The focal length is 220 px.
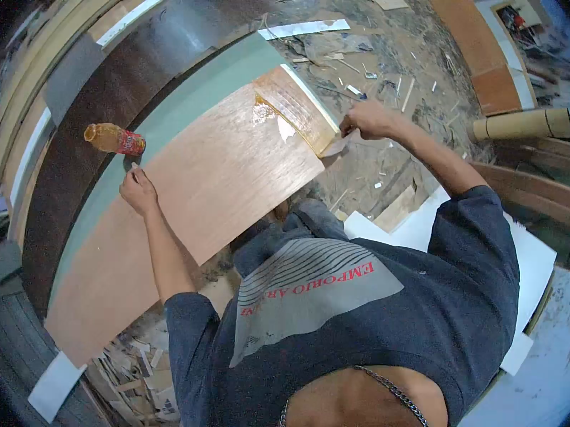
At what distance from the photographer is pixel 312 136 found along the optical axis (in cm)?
50.8

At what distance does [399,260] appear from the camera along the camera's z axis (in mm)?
255

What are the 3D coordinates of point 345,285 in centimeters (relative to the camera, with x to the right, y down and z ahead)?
(7.7, 9.4, 26.6)

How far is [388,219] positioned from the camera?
154.9cm

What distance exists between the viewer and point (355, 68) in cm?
130.8

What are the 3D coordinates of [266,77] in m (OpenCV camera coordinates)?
(-0.050, -0.348, 0.481)

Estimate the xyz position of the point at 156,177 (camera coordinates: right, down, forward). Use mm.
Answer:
(-339, -94, 502)

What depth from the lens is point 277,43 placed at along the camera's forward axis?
1199 mm

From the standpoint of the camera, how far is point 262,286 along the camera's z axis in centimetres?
36.1

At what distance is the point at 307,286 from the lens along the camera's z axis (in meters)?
0.30

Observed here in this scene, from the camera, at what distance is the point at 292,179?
0.52 metres

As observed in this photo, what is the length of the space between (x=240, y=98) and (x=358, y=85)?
1.24m

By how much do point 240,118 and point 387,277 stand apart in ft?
1.50

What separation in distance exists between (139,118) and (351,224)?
1.19 m

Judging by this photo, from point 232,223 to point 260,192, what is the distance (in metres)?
0.10

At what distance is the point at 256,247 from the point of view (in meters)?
0.73

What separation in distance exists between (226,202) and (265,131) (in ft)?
0.63
